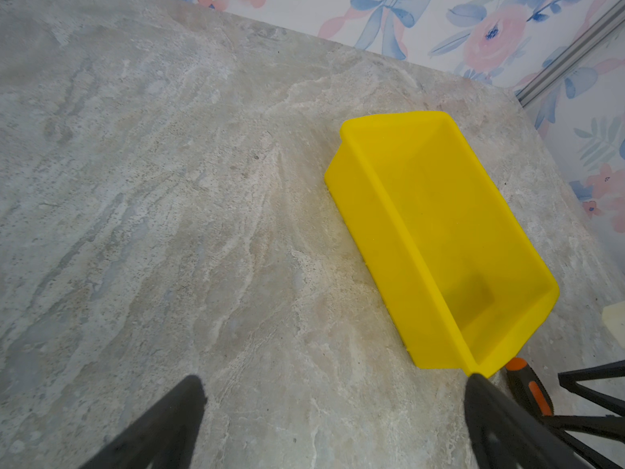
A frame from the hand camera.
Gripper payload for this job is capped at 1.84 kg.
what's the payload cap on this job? 1.84 kg
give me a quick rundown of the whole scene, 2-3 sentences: An empty yellow plastic bin sits on a grey-beige, stone-patterned surface, with an orange and black handle-like object by its lower corner. Floral-patterned walls or panels in pink and blue run along the top and right. Blurry dark gripper fingers show at the bottom, and some dark prongs and part of a cream object come in from the right edge.
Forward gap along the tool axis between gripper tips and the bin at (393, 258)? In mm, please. 154 millimeters
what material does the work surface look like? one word Stone
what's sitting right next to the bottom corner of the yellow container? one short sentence An orange and black object that looks like a tool handle is next to it.
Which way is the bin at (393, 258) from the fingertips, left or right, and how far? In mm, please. Right: 57 millimeters
